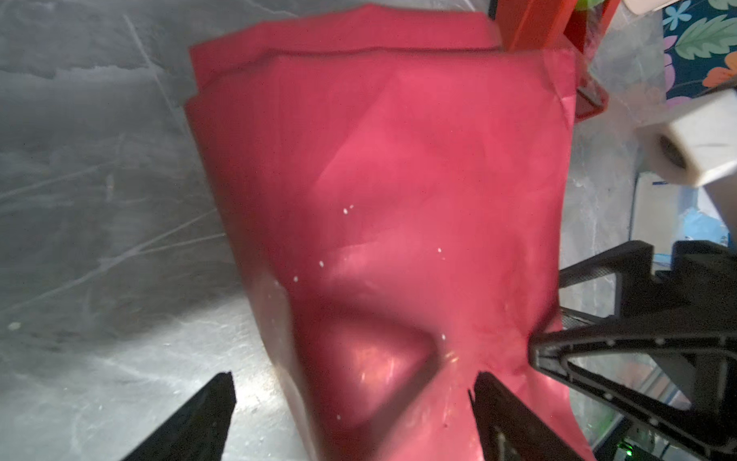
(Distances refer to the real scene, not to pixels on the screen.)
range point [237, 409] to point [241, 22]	192 millimetres
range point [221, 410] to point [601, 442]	464 millimetres
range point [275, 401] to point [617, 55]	513 millimetres
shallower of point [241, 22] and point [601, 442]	Point [241, 22]
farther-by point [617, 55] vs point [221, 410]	274 millimetres
